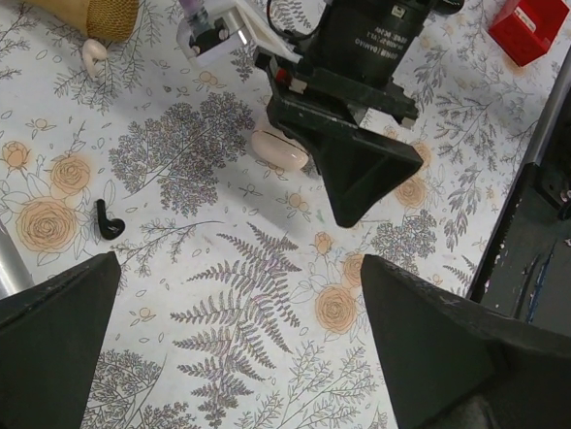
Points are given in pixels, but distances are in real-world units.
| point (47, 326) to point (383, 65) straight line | 230 millimetres |
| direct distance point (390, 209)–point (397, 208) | 9 millimetres |
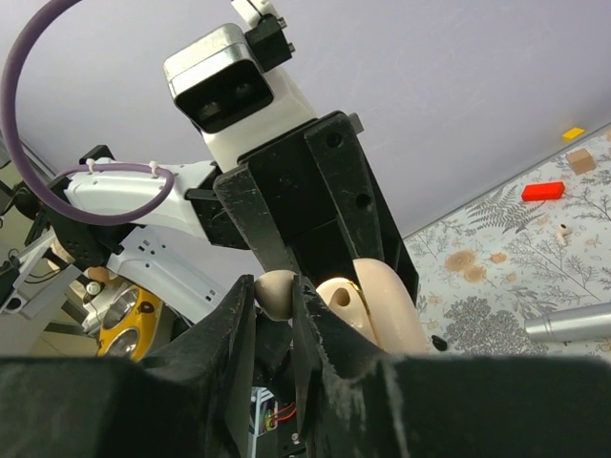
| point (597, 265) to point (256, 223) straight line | 468 millimetres |
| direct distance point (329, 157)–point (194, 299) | 372 millimetres |
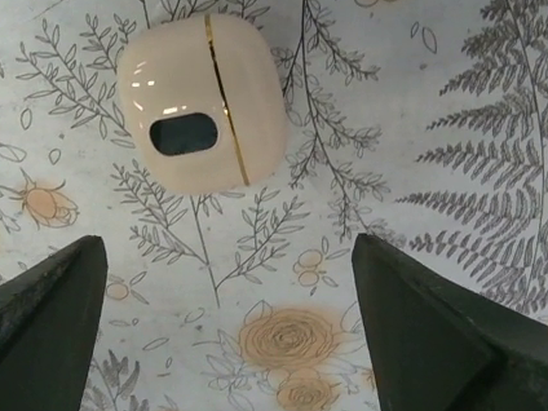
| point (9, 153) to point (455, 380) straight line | 152 millimetres |
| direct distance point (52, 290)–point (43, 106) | 85 millimetres |
